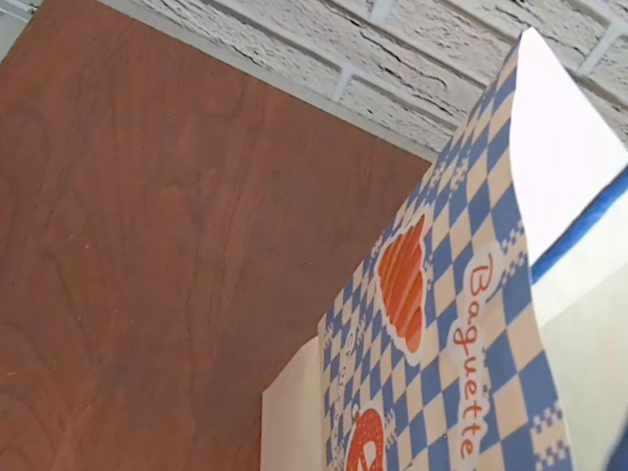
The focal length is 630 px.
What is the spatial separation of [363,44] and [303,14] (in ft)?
0.173

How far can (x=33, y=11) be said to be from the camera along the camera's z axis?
1.746ft

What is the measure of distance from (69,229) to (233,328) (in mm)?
113

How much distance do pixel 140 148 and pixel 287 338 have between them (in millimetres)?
165

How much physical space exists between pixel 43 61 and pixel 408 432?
398 mm

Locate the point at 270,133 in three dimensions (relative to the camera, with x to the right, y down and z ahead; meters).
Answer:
(-0.029, -0.071, 0.536)

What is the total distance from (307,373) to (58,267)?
0.560ft

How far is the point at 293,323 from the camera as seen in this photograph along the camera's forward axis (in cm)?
43.8

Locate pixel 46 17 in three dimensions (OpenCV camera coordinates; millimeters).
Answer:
(-184, -139, 528)

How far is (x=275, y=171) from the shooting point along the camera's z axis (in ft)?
1.686

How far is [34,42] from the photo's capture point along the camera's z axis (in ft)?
1.674

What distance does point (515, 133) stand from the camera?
18.3 centimetres

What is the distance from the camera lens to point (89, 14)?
543mm

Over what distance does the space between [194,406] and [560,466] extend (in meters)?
0.281

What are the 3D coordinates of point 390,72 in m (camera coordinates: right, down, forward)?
(0.072, -0.127, 0.578)

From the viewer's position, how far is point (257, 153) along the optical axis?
51.8 centimetres

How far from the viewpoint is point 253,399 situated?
39.7cm

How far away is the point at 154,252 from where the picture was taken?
43.8cm
